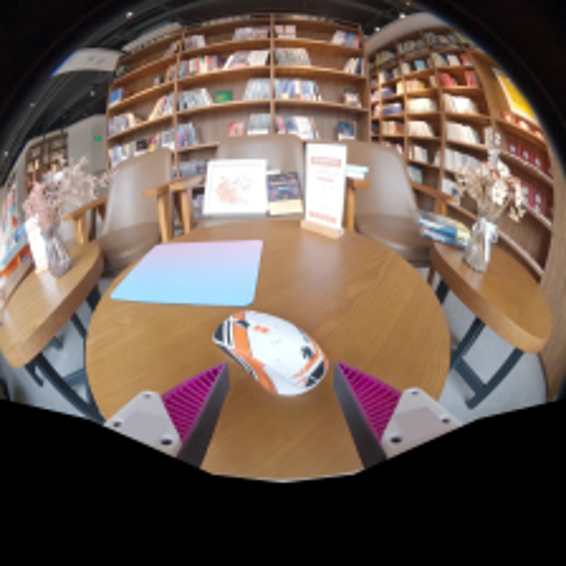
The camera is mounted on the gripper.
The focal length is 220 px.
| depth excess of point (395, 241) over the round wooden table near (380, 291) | 0.410 m |
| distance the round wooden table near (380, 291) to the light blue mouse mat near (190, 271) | 0.320 m |
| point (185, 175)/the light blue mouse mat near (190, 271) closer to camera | the light blue mouse mat near (190, 271) |
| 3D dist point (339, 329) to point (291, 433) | 0.141 m |
